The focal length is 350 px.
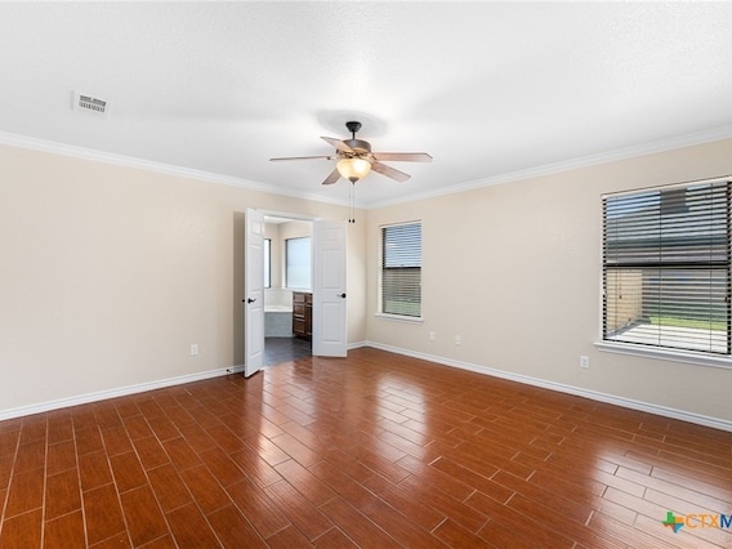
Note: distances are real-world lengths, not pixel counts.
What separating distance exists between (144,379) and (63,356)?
2.57 feet

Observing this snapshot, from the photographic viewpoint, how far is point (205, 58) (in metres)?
2.01

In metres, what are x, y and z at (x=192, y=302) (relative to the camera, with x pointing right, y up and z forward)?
(-2.13, -0.34, 4.20)

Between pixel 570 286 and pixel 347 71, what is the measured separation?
10.6 ft

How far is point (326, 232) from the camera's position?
5.49m

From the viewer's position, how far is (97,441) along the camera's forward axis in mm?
2682

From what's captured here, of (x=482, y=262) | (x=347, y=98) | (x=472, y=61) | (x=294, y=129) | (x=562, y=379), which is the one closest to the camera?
(x=472, y=61)

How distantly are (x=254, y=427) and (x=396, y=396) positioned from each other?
1.52m

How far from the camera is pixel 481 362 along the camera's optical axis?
465 centimetres

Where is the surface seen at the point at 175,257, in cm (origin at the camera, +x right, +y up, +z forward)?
(-226, 21, 406)

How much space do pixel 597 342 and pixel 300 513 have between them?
3355 mm

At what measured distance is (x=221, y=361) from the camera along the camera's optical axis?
4.44 metres

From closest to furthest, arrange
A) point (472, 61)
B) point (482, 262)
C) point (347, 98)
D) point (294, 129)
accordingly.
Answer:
point (472, 61) → point (347, 98) → point (294, 129) → point (482, 262)

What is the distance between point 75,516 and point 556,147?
15.0ft

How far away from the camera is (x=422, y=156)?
9.03 ft

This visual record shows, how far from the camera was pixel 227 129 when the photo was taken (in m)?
3.00

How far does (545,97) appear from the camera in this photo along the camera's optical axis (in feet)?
8.08

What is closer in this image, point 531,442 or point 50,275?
point 531,442

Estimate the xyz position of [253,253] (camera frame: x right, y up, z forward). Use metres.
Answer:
(-1.49, 0.28, 4.53)

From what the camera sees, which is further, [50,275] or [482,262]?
[482,262]

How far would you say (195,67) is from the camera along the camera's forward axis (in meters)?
2.09

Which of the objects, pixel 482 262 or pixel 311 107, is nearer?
pixel 311 107

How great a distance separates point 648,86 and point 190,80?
3.03 metres
